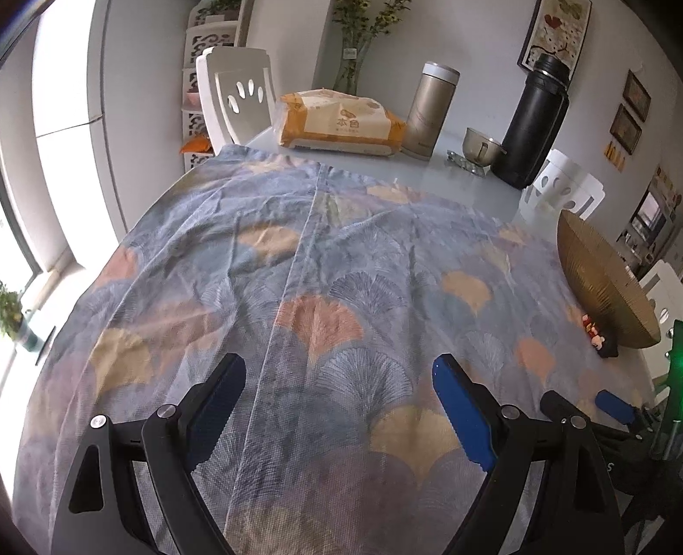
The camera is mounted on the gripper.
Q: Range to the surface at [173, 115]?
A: About 71.8 cm.
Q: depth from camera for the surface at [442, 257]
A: About 23.9 cm.
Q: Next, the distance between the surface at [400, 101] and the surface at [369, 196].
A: About 79.4 cm.
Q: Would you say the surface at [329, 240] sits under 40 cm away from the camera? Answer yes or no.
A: Yes.
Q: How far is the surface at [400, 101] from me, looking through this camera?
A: About 81.4 cm.
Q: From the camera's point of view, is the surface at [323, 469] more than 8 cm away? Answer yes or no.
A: Yes.
